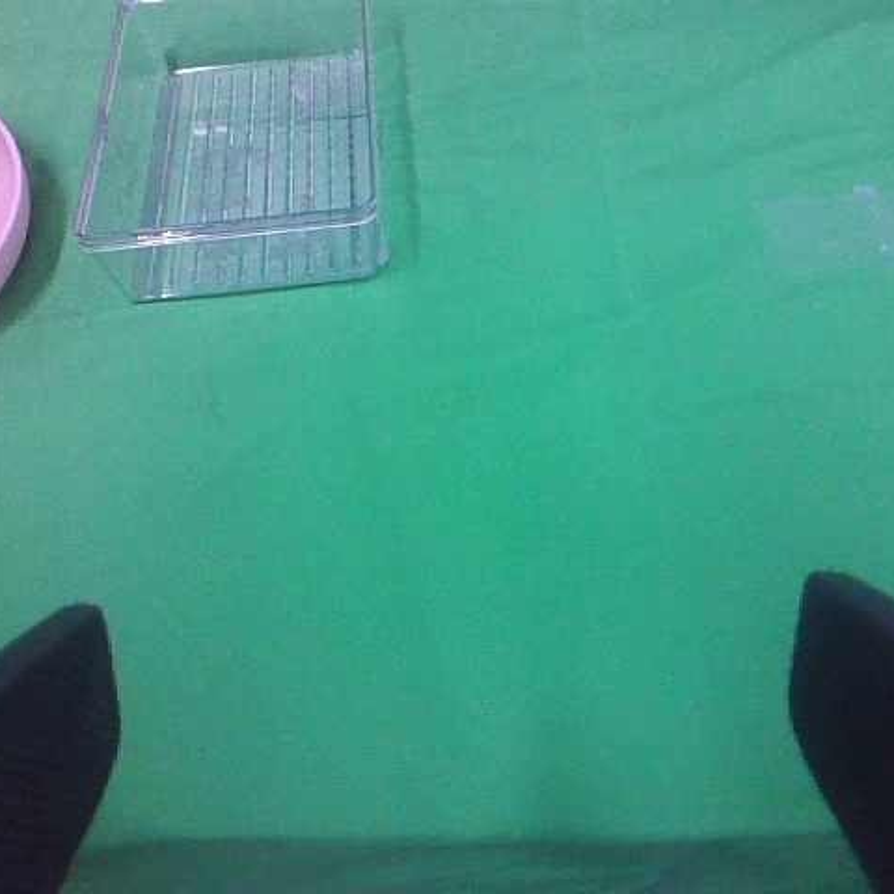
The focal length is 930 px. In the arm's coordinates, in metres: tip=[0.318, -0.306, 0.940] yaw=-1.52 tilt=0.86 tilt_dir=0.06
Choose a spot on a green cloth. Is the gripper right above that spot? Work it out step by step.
Green cloth: pixel (446, 541)
Where the gripper would land: (428, 814)
Error right in the picture ≈ 0.008 m
Error up in the picture ≈ 0.098 m
Picture right, in the arm's axes = (cos(yaw), sin(yaw)) = (cos(-1.52), sin(-1.52)) = (0.051, -0.999)
Picture up, in the arm's axes = (-sin(yaw), cos(yaw)) = (0.999, 0.051)
Move = error right * picture right + error up * picture up = 0.008 * (0.051, -0.999) + 0.098 * (0.999, 0.051) = (0.098, -0.003) m
Target = tip + move = (0.318, -0.306) + (0.098, -0.003) = (0.416, -0.309) m
Length of the move = sqrt(0.098^2 + (-0.003)^2) = 0.098 m
Lined up (within 0.02 m)? 0.098 >= 0.02, so no
